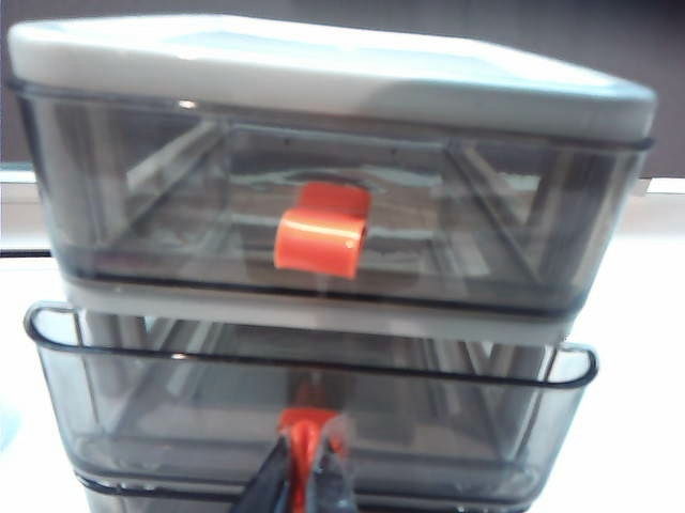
What depth does the camera see the spot at pixel (x=623, y=234) at? Reply in plain English.
Answer:
The picture puts the spot at pixel (x=623, y=234) at a depth of 48.7cm.
Who's closer to the camera, the spot at pixel (x=627, y=479) or the spot at pixel (x=11, y=311)? Reply in plain English.
Answer:
Of the spot at pixel (x=11, y=311) and the spot at pixel (x=627, y=479), the one nearer the lens is the spot at pixel (x=627, y=479).
Nearer to camera: the spot at pixel (x=613, y=31), or the spot at pixel (x=23, y=342)? Reply in plain English.
Answer:
Out of the spot at pixel (x=613, y=31) and the spot at pixel (x=23, y=342), closest to the camera is the spot at pixel (x=23, y=342).
